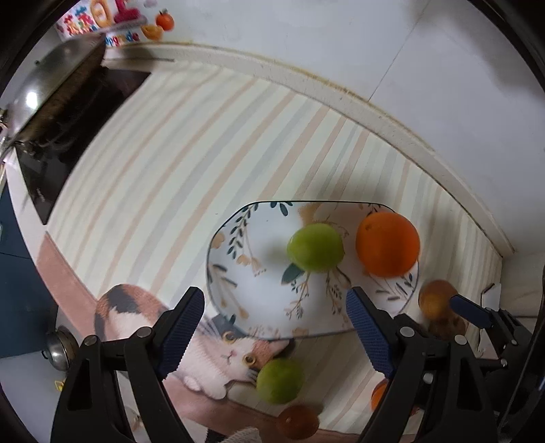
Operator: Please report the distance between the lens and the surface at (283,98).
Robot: Roughly 12 inches.
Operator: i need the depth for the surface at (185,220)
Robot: Roughly 10 inches.
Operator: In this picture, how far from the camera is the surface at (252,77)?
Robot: Roughly 13 inches.
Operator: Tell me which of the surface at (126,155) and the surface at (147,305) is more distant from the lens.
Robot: The surface at (126,155).
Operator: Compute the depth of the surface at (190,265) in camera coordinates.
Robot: Roughly 10 inches.
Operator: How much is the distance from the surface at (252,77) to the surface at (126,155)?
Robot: Roughly 11 inches.
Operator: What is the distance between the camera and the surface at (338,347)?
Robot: Roughly 10 inches.
